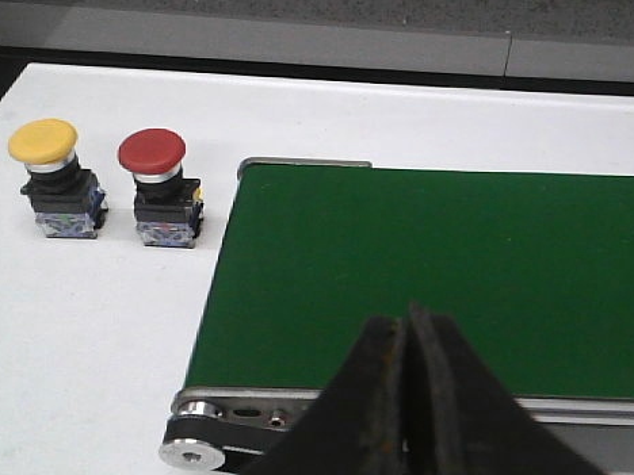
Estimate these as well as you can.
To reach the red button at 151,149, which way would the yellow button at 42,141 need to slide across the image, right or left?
right
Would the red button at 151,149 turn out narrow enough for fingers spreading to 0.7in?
No.
